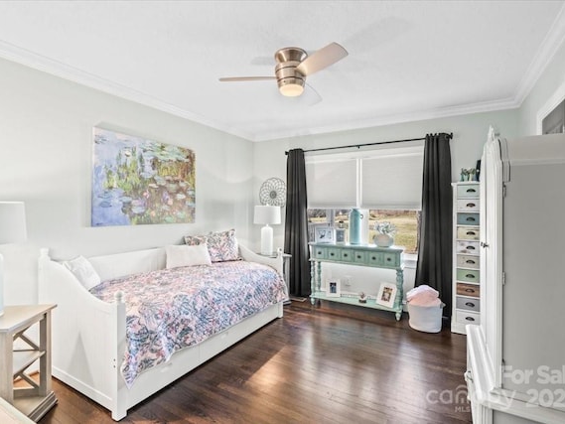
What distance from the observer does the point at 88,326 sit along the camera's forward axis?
2.06m

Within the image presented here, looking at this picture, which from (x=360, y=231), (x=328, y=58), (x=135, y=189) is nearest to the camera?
(x=328, y=58)

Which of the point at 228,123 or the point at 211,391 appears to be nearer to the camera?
the point at 211,391

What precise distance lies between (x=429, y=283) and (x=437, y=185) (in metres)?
1.21

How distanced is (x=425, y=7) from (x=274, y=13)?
36.2 inches

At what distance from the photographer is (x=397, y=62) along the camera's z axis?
248 cm

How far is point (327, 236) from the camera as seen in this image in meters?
4.47

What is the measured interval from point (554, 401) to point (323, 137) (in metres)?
3.91

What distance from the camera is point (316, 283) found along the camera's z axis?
4310 millimetres

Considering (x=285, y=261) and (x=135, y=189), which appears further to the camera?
(x=285, y=261)

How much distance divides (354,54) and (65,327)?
306 cm

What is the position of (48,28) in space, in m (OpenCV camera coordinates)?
(-1.61, -1.26, 2.05)

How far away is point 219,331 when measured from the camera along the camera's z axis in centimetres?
268

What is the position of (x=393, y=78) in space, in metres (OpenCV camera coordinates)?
(1.06, -1.26, 2.82)

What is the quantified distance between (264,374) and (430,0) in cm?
285

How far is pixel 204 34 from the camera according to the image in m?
2.11

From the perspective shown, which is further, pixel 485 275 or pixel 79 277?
pixel 79 277

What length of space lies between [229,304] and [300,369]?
0.86 m

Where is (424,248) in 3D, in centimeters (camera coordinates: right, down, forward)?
(176, 46, 367)

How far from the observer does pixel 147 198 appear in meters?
3.35

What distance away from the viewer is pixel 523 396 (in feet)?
3.68

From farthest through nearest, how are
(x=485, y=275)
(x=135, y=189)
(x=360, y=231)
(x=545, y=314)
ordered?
(x=360, y=231) → (x=135, y=189) → (x=485, y=275) → (x=545, y=314)

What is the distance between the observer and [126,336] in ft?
6.35
